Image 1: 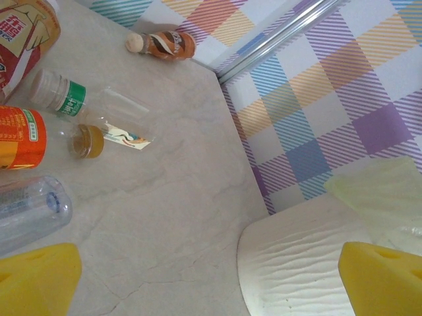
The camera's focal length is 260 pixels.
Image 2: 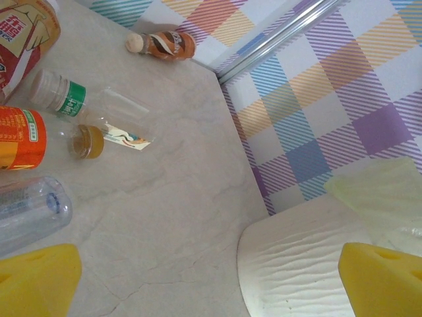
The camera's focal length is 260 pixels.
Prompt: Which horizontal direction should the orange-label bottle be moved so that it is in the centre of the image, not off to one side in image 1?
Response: Right

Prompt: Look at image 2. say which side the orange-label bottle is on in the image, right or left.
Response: Left

